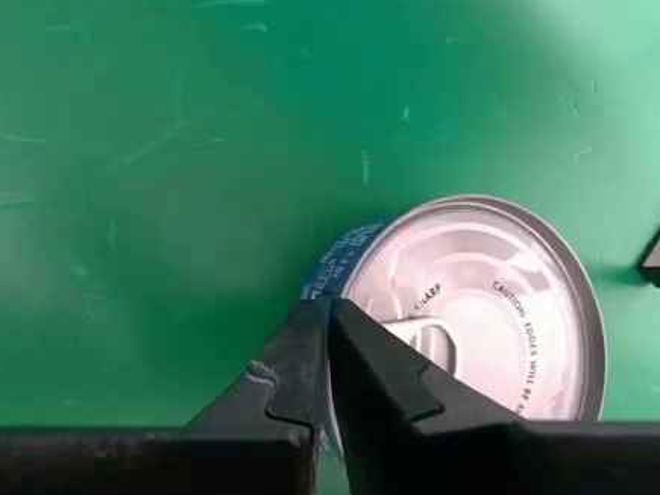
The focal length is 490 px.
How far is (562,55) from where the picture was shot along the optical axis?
0.196 m

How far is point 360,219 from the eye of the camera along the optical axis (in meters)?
0.157

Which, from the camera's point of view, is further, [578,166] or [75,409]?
[578,166]

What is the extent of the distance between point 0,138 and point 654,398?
23.9 cm

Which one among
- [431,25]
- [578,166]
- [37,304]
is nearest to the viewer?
[37,304]

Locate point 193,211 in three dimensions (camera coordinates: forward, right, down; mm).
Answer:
(136, -38, -10)

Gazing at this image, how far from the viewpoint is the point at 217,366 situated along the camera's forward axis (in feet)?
0.446

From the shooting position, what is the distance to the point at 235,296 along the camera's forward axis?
0.140 metres

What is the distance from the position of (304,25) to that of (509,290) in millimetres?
100

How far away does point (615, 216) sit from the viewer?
0.656ft

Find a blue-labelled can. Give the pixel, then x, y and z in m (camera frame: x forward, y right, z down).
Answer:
(480,305), at (0.135, 0.039, 0.015)

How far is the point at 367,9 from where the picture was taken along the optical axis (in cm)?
16.4

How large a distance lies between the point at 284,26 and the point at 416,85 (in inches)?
1.91

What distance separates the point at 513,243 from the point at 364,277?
4.5 centimetres

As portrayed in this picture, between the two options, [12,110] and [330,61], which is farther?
[330,61]

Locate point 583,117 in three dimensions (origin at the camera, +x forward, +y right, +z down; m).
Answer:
(0.197, 0.097, -0.050)

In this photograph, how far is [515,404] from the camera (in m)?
0.138

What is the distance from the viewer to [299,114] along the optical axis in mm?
151
